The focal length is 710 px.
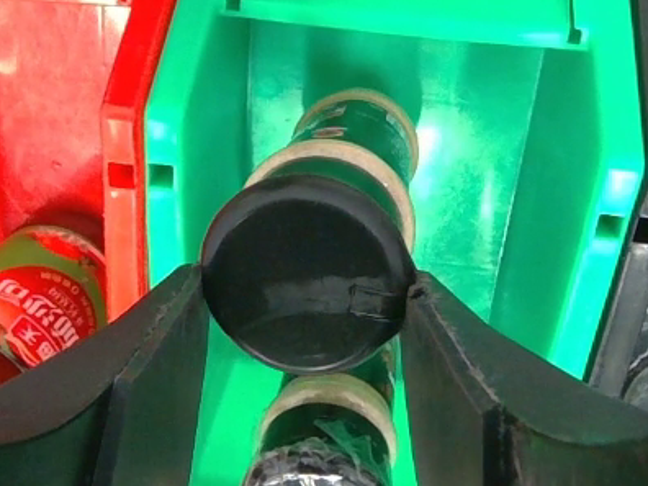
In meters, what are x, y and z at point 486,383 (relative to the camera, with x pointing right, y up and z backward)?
(0.020, -0.017, -0.087)

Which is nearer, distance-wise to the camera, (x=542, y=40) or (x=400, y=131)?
(x=542, y=40)

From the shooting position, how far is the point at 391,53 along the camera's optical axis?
0.234 metres

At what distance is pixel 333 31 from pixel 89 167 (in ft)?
0.344

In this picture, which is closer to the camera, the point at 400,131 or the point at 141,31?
the point at 141,31

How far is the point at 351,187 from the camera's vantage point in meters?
0.135

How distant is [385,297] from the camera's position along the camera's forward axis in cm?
13.5

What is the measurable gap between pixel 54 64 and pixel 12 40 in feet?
0.056

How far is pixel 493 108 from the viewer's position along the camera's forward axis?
24.0 cm

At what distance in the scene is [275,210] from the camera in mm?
131

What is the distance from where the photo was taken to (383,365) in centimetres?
22.4

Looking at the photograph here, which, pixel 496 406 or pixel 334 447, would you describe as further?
pixel 334 447

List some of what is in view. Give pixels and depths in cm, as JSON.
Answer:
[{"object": "short dark bottle", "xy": [305, 265], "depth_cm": 13.4}, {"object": "green tray", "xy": [547, 126], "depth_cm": 21.9}, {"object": "reddish-brown bottle", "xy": [7, 315], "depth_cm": 21.1}]

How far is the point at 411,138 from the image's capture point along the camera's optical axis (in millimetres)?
233

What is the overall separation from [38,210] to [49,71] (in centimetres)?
5.7

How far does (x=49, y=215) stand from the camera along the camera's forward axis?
0.274m

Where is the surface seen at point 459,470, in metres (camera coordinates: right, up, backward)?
(0.017, -0.029, -0.093)

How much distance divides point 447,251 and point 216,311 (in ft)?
0.467
